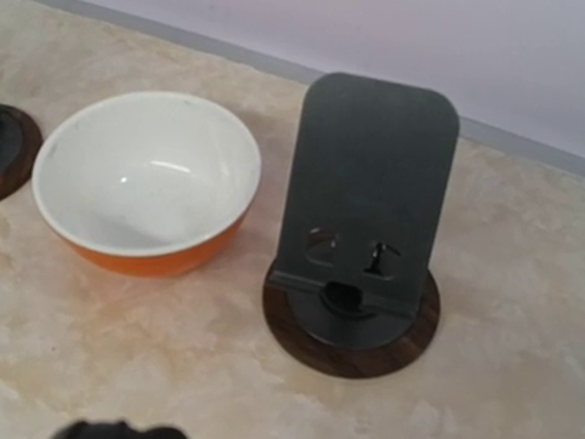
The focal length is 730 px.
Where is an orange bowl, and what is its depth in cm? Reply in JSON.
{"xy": [146, 182], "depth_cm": 41.2}
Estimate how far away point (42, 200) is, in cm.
35.2
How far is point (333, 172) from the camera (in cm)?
31.7
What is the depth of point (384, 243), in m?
0.319
